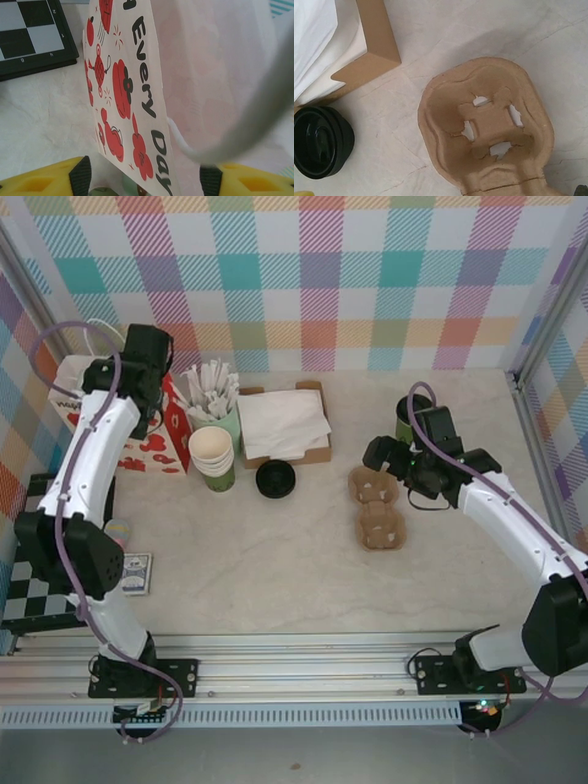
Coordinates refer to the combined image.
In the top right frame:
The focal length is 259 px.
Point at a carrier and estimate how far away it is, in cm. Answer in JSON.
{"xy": [488, 126], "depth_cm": 25.6}
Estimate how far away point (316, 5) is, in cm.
32.1
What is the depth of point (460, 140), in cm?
25.1
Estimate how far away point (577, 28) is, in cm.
22.8
